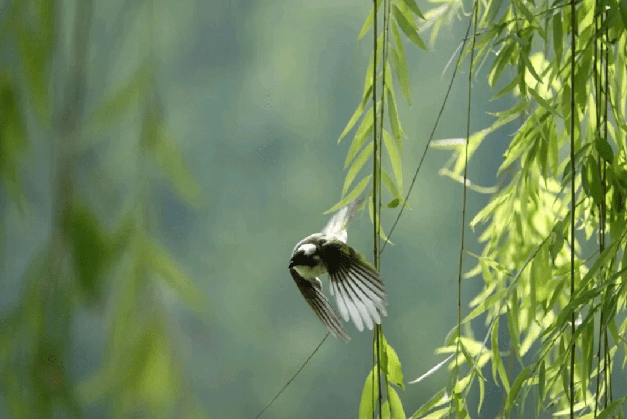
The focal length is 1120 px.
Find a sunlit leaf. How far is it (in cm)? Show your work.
Position in the image: (393, 158)
Endpoints: (385, 129), (401, 192)
Apparent size = √((401 − 385)² + (192 − 129)²) = 65 px
Physical size ≈ 5.0 cm
Distance from the camera = focal length × physical size / apparent size = 1120 × 5.0 / 65 = 86.2 cm
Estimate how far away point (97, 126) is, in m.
0.560
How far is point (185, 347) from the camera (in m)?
0.576
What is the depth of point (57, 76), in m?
0.582
